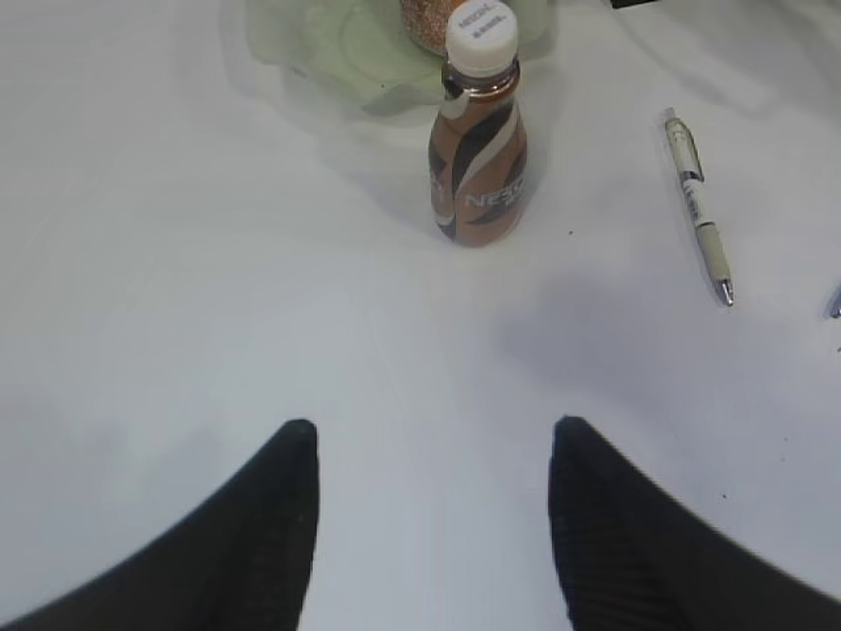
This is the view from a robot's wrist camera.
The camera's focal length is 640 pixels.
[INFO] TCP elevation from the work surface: 0.26m
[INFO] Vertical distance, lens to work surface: 0.38m
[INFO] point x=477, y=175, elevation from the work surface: 0.08m
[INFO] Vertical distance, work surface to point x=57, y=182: 0.00m
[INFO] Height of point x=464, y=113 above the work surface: 0.13m
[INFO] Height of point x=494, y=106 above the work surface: 0.13m
